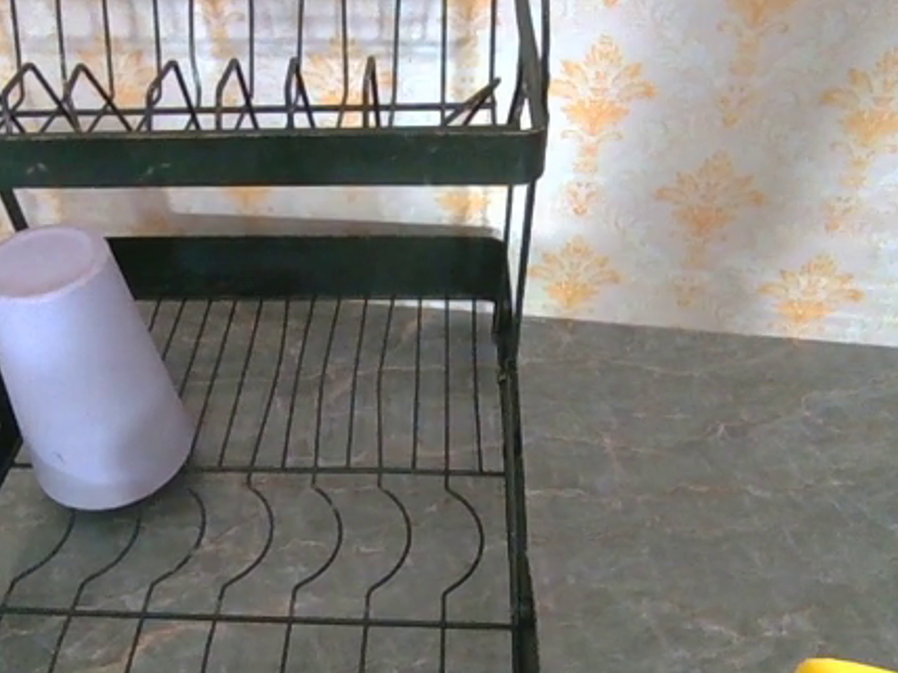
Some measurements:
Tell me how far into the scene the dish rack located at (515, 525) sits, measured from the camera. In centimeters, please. 35.9cm
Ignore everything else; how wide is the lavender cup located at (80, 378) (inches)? 2.8in
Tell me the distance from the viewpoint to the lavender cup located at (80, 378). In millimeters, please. 385mm
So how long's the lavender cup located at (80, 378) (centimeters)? 14.6cm
